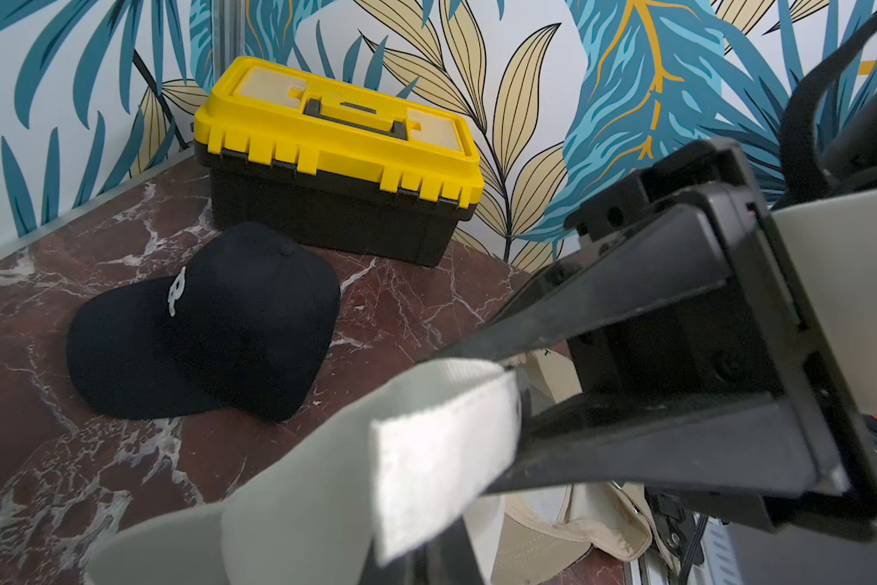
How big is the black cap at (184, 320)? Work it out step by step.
Real size ≈ 24.5 cm
Edges: (73, 319), (334, 322)
Size in the image = √((334 − 73)² + (322 − 319)²) = 261 px
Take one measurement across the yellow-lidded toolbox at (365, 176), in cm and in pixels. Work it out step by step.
Real size ≈ 34.4 cm
Edges: (194, 130), (474, 206)
Size in the image = √((474 − 194)² + (206 − 130)²) = 290 px
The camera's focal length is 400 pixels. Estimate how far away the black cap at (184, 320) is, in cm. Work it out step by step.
Distance from the camera = focal length × real size ÷ size in the image = 400 × 24.5 ÷ 261 = 37.5 cm
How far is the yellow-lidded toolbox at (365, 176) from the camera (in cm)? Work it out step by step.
Distance from the camera = focal length × real size ÷ size in the image = 400 × 34.4 ÷ 290 = 47.4 cm
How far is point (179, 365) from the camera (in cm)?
38.0
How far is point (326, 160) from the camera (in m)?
0.483
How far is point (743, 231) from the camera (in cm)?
10.4
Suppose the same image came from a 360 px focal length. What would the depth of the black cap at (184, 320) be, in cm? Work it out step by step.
Distance from the camera = focal length × real size ÷ size in the image = 360 × 24.5 ÷ 261 = 33.8 cm
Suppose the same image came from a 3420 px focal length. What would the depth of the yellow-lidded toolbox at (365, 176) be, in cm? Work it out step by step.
Distance from the camera = focal length × real size ÷ size in the image = 3420 × 34.4 ÷ 290 = 405.7 cm
